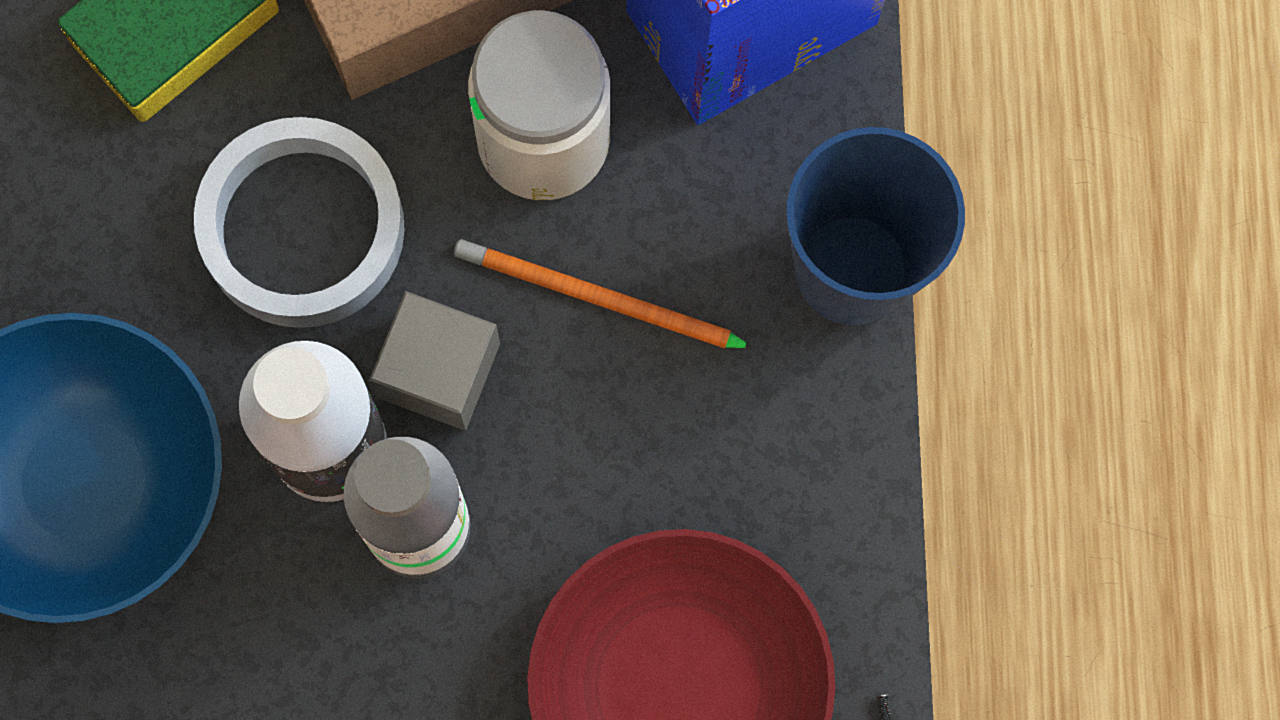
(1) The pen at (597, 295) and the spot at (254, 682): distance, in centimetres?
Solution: I'd say 23.9 cm.
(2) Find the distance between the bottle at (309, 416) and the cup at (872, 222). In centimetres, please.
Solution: About 30.7 cm.
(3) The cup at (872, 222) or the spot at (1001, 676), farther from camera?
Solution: My answer is the spot at (1001, 676).
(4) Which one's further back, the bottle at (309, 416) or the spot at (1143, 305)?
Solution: My answer is the spot at (1143, 305).
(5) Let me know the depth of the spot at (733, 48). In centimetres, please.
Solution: That's 108.0 cm.
